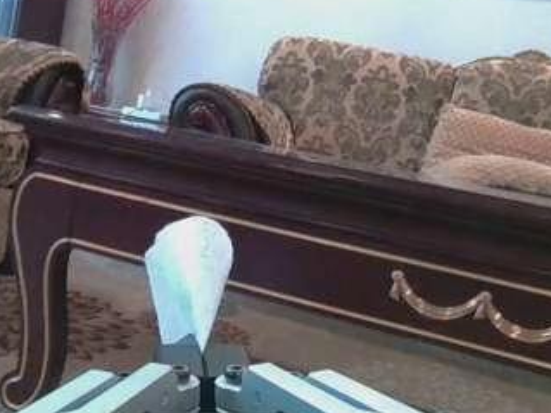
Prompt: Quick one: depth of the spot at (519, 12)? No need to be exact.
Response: ~293 cm.

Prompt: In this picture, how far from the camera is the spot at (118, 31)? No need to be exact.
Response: ~314 cm.

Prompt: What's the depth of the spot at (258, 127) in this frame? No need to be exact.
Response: ~226 cm.

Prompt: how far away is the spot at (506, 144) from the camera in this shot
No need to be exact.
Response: ~257 cm.

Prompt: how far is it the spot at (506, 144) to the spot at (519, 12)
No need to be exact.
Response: ~69 cm.

